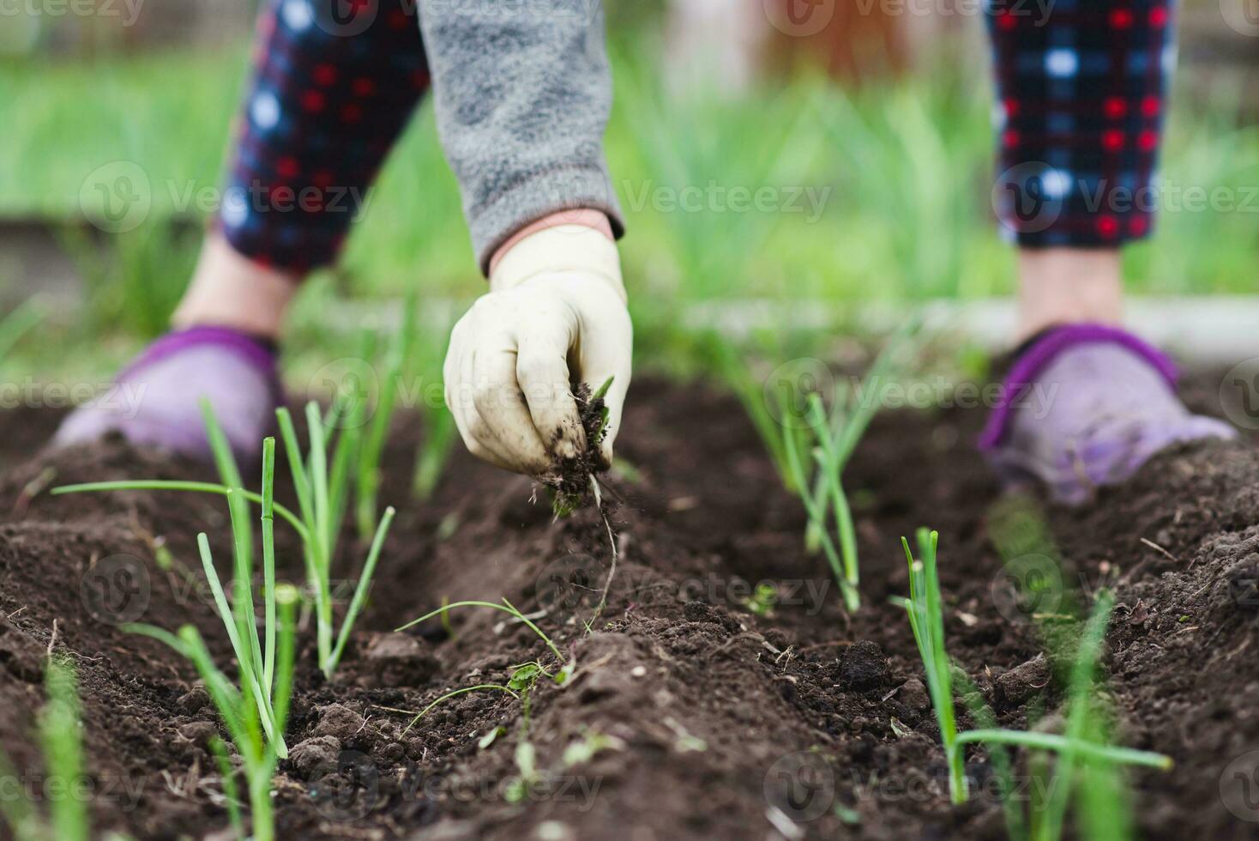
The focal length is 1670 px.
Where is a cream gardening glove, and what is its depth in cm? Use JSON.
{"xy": [541, 350], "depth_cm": 78.7}
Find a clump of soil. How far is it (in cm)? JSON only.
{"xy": [586, 458], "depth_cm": 82.0}
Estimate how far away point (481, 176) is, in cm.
86.4
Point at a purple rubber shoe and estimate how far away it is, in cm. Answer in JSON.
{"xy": [1088, 412], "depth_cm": 110.2}
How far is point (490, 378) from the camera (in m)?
0.80
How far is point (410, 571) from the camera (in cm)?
110.9
